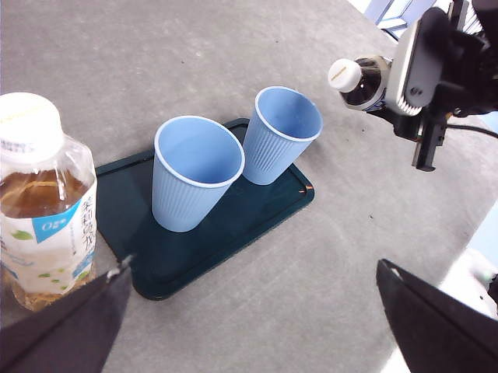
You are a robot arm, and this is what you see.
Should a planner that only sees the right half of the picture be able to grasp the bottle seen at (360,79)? yes
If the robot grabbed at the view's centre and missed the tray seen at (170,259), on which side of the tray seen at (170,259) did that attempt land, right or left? right
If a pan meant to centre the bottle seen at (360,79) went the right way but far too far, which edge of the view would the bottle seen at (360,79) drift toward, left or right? left
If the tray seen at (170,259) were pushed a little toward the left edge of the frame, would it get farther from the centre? yes
